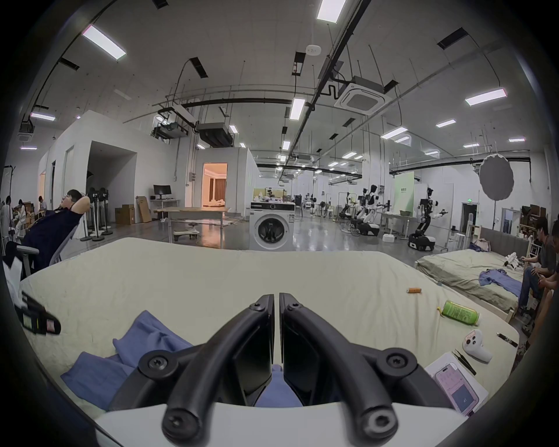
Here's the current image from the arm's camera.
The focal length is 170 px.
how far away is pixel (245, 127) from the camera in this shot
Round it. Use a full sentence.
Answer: The depth of pixel (245, 127) is 8.3 m.
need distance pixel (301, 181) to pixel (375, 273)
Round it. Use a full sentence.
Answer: The straight-line distance between pixel (301, 181) and pixel (375, 273) is 8.1 m.
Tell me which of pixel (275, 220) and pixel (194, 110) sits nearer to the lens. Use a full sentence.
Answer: Comparing pixel (275, 220) with pixel (194, 110), the nearer to the camera is pixel (275, 220).
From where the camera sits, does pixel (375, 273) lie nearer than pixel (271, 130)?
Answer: yes
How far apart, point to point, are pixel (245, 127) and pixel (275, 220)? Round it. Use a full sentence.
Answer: The straight-line distance between pixel (245, 127) and pixel (275, 220) is 8.4 m.
